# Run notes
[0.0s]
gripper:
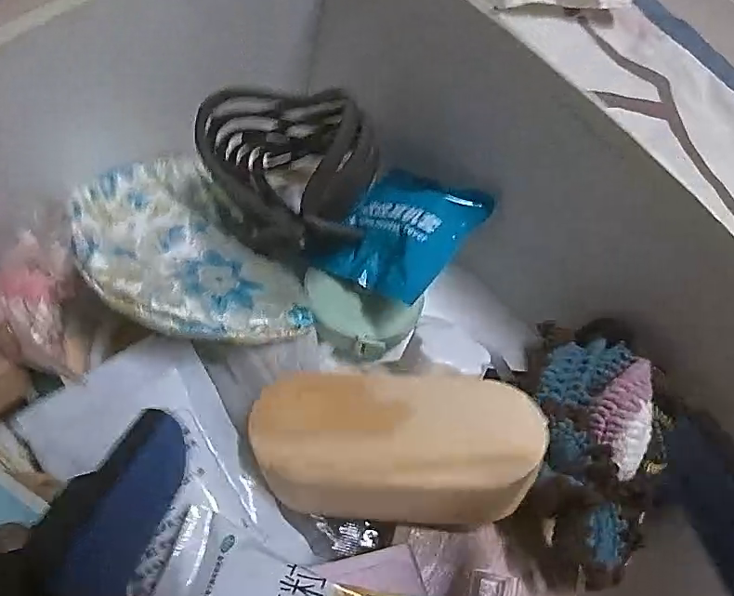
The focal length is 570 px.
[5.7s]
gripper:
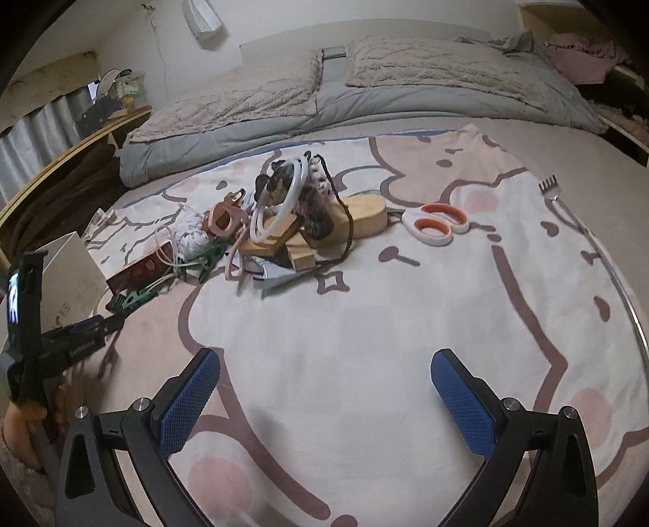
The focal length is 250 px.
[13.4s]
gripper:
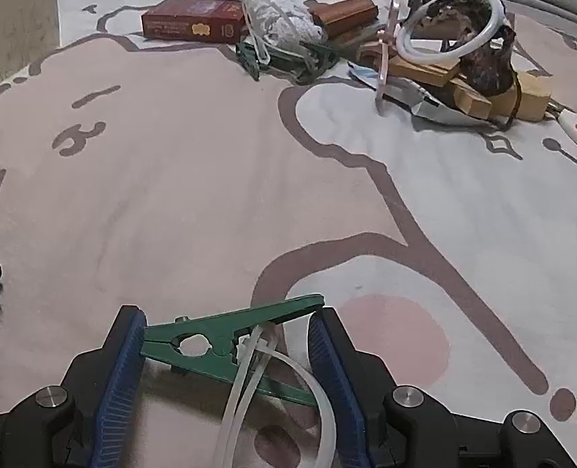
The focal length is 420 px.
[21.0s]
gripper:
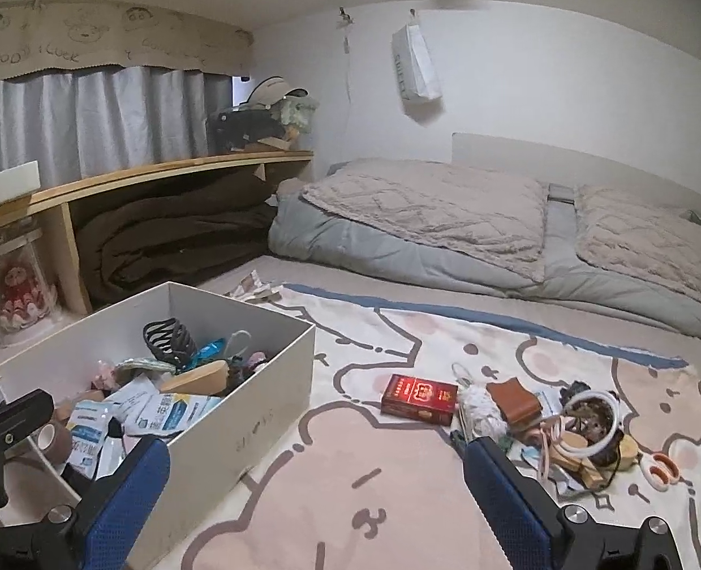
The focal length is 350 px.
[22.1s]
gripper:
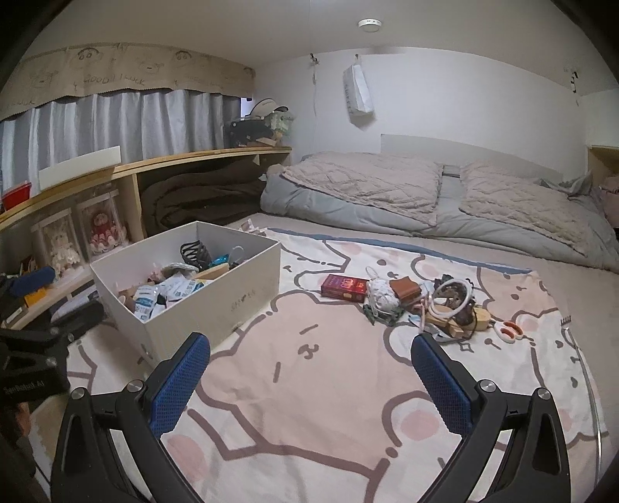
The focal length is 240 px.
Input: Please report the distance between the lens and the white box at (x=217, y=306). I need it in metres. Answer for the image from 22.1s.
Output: 0.329
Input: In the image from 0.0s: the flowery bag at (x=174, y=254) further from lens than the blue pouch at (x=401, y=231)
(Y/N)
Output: N.
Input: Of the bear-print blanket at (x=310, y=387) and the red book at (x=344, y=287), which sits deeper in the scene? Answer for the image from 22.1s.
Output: red book
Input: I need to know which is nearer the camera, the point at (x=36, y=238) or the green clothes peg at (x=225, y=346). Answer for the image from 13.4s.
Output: green clothes peg at (x=225, y=346)
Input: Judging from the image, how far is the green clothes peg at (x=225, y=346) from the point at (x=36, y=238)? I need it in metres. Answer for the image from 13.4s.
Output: 0.104
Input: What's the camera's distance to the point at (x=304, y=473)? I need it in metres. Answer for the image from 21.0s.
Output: 0.304
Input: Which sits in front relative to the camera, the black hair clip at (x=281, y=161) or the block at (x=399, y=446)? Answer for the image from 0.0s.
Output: block
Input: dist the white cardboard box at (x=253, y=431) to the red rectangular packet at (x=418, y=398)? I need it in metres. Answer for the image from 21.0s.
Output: 0.195
